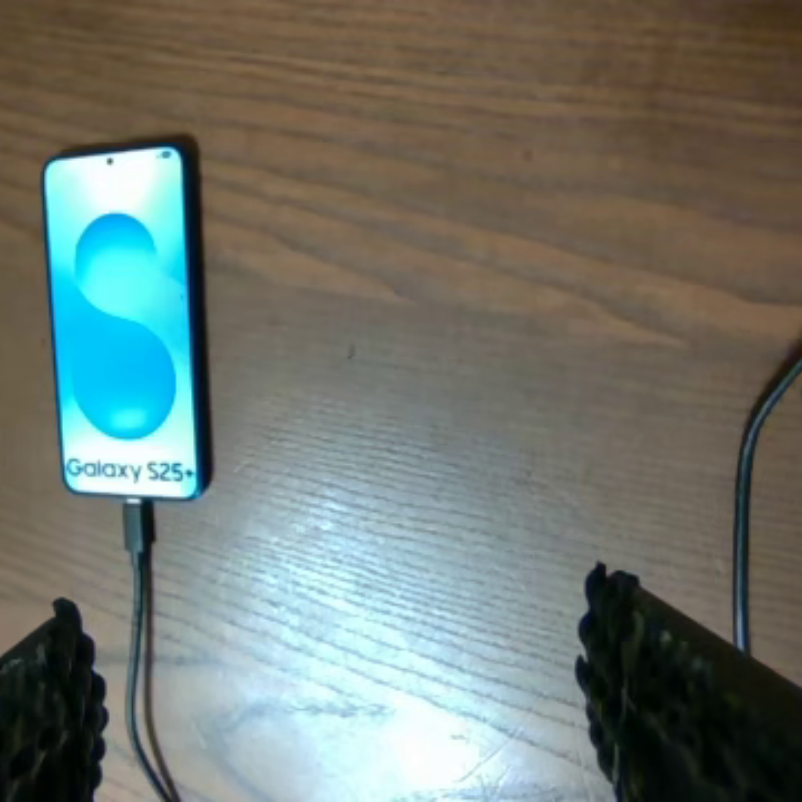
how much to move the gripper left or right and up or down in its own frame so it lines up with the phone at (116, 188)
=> 0.089 m left / 0.024 m up
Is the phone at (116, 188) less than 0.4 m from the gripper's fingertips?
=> Yes
